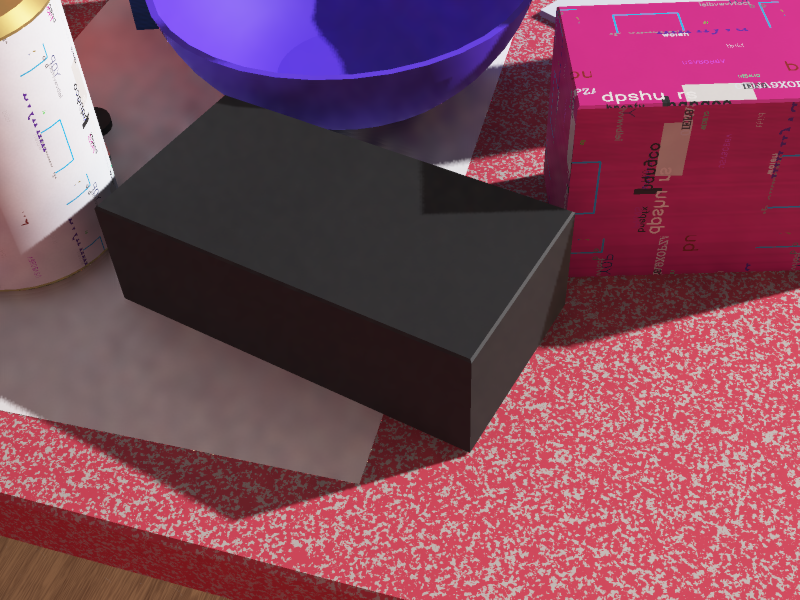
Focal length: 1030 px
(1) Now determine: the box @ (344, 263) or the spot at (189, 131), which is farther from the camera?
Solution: The spot at (189, 131)
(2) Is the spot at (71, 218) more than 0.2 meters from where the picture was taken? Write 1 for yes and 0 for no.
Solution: 1
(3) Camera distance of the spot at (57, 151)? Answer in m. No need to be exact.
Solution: 0.36 meters
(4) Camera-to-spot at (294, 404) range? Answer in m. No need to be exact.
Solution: 0.35 meters
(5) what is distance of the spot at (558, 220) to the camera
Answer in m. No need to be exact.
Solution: 0.34 meters
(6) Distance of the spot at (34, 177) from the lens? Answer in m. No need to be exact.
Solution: 0.36 meters
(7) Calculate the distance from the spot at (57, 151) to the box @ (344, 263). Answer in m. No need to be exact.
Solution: 0.11 meters
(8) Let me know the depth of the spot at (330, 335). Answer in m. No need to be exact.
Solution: 0.33 meters
